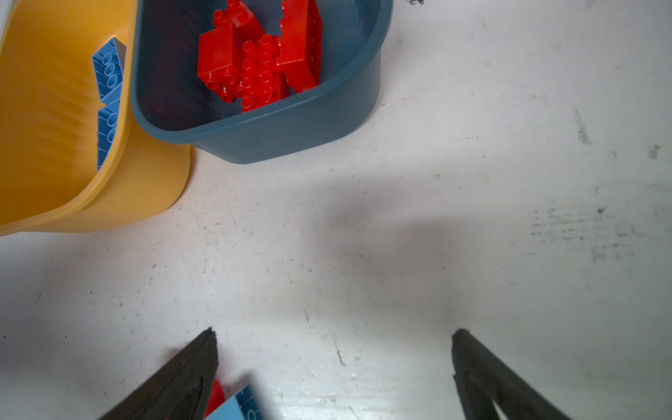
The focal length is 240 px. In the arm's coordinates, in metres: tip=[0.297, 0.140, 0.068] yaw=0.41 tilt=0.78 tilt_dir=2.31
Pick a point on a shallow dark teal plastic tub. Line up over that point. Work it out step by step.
Shallow dark teal plastic tub: at (180, 112)
Going straight down, the gripper lands at: (360, 316)
Offset right in the image ≈ -0.119 m
Offset up in the image ≈ 0.131 m
Image right, in the arm's axes = (cos(yaw), sin(yaw)) = (cos(0.41), sin(0.41)) = (0.917, 0.399)
Image up, in the arm's axes = (-sin(yaw), cos(yaw)) = (-0.399, 0.917)
Move = offset right * image right + offset up * image up = -0.119 * (0.917, 0.399) + 0.131 * (-0.399, 0.917) = (-0.161, 0.073) m
New position = tip + move = (0.297, 0.140) + (-0.161, 0.073) = (0.136, 0.213) m
Distance to move = sqrt((-0.161)^2 + 0.073^2) = 0.177 m
Lined up before the move (within 0.02 m)? 0.177 >= 0.02, so no
